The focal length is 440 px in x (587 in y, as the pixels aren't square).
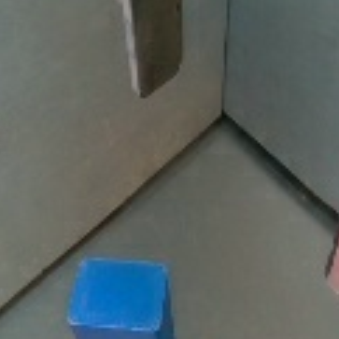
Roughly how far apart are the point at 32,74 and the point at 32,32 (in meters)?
0.02

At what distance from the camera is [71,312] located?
0.498ft

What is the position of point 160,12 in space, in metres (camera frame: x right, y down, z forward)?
(-0.002, -0.031, 0.124)

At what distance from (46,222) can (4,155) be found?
4.6 centimetres

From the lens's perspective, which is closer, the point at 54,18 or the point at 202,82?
the point at 54,18

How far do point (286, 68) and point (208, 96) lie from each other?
0.239 feet

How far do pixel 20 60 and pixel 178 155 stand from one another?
0.458 ft

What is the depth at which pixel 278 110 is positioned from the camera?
1.261 feet

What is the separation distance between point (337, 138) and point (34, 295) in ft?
0.84

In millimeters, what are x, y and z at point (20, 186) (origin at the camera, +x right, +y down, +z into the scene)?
(-108, 10, 335)

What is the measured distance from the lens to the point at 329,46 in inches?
14.21

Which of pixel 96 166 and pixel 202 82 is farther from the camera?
pixel 202 82

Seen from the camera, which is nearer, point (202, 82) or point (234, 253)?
point (234, 253)

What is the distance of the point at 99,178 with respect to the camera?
0.36 m

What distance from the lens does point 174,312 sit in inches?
12.51

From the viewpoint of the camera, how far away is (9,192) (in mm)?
332

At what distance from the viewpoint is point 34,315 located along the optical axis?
32.6cm

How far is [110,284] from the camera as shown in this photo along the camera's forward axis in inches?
6.15

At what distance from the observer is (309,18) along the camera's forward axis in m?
0.37

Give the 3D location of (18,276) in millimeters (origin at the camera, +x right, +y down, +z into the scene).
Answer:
(-111, 60, 330)

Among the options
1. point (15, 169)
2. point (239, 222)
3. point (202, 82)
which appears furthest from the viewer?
point (202, 82)

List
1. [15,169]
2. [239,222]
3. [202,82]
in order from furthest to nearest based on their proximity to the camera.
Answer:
[202,82] → [239,222] → [15,169]

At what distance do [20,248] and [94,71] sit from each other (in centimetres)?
11.7
